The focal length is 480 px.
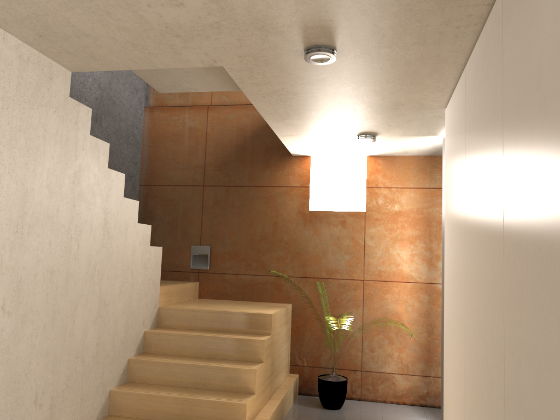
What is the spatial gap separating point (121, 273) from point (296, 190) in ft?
7.22

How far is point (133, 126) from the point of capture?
18.0 feet

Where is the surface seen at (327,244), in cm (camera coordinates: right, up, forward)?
(50, -37, 514)

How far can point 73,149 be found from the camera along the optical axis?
10.2ft

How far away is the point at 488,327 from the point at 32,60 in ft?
8.91

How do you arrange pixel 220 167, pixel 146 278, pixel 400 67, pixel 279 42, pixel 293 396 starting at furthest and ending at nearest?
pixel 220 167, pixel 293 396, pixel 146 278, pixel 400 67, pixel 279 42

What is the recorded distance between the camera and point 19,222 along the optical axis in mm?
2652

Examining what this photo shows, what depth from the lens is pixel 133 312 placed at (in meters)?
3.93

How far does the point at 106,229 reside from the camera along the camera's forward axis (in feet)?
11.5

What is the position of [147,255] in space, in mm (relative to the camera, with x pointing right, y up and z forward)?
(-1130, -391, 4151)

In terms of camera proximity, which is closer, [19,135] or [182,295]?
[19,135]

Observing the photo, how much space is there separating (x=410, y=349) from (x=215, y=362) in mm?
2104

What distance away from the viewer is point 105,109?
4.90m

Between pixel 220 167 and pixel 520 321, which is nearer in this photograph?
pixel 520 321

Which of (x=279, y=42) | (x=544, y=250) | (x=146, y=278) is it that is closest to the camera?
(x=544, y=250)

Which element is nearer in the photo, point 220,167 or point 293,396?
point 293,396

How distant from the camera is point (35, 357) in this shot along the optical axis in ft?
9.16

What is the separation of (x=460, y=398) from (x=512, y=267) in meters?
1.28

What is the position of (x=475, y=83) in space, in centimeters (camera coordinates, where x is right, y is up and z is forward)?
(97, 63, 241)

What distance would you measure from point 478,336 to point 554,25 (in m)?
1.41

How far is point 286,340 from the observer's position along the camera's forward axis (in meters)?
4.89

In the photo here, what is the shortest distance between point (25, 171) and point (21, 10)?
850 millimetres

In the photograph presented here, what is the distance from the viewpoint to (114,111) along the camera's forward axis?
200 inches
